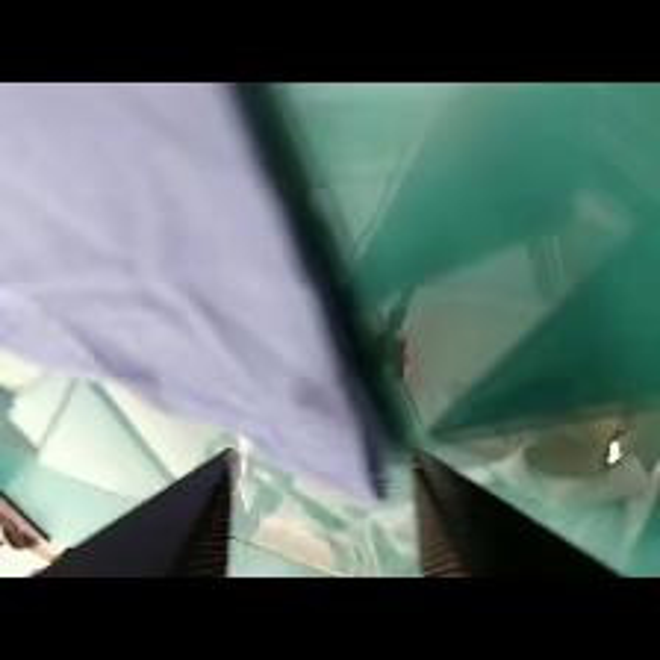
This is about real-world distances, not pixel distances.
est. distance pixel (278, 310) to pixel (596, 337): 9 cm
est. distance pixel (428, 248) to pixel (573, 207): 3 cm
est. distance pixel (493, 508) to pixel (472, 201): 6 cm
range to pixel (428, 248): 16 cm
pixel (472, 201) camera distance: 14 cm
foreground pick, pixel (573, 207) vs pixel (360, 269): Pixel (573, 207)
